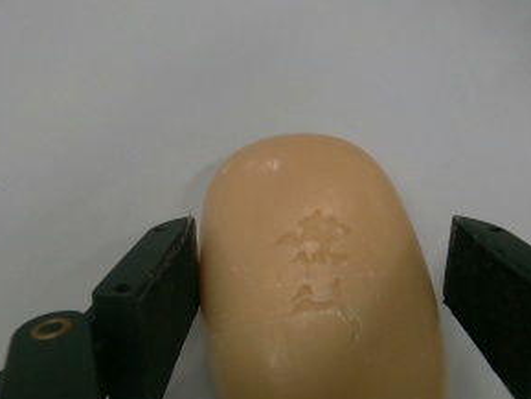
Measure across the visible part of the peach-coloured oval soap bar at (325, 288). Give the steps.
Real span ≈ 4.8 cm
Endpoints: (202, 296), (429, 283)
Span in the image = √((429 - 202)² + (296 - 283)²) = 227 px
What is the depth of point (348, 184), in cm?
8.7
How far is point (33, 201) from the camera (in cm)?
12.2
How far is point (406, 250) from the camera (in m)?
0.084
